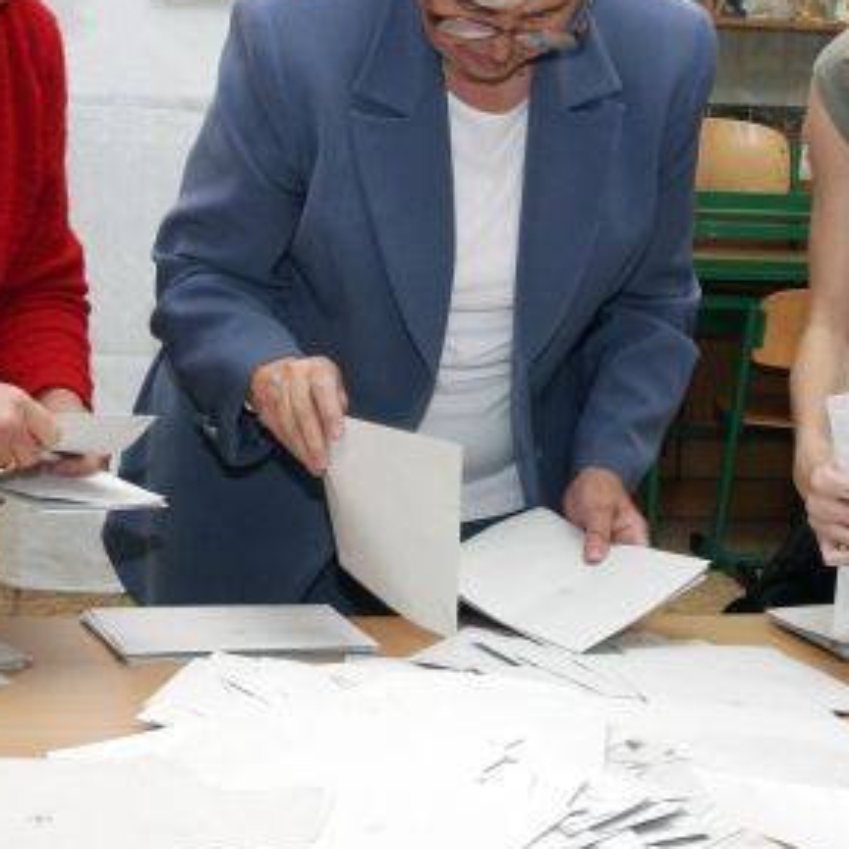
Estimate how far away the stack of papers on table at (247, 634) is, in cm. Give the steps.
Edge pixels: (92, 633), (362, 631)
Actual size: about 27.7 cm
Apparent size = sqrt((362 - 92)^2 + (633 - 631)^2) = 270 px
Focal length: about 2180 px
Depth = focal length * actual size / apparent size = 2180 * 27.7 / 270 = 223.7 cm
